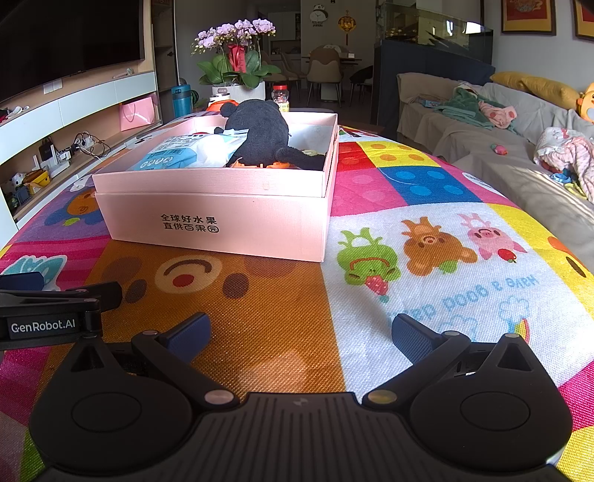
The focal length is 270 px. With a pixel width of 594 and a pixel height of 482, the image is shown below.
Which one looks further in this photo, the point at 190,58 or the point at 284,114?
the point at 190,58

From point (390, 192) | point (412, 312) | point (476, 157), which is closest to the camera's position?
point (412, 312)

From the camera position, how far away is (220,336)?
0.15 metres

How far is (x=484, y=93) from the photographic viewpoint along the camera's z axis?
1383 mm

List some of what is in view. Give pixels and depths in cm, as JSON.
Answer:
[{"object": "dark grey plush toy", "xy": [260, 134], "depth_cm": 25.6}, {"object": "pink cardboard box", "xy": [223, 223], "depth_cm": 18.7}, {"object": "colourful mat", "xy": [427, 230], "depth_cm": 21.6}, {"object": "blue-and-white wipes pack", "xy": [178, 152], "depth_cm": 20.3}]

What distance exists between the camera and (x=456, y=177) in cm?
30.5

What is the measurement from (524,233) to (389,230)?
0.15 metres

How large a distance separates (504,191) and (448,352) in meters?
0.78

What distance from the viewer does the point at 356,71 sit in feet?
11.28

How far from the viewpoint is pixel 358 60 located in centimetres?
335.3

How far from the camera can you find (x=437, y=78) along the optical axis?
1503mm

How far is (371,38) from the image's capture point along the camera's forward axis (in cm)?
378.3

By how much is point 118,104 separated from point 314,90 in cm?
291.4

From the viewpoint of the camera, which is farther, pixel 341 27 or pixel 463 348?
pixel 341 27

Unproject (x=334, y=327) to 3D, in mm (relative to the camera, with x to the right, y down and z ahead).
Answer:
(19, 44, 153)

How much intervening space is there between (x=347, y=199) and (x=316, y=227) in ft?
0.32

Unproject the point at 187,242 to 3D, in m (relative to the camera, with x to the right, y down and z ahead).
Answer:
(-0.087, -0.006, 0.202)

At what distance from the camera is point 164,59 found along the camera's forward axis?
201.9cm
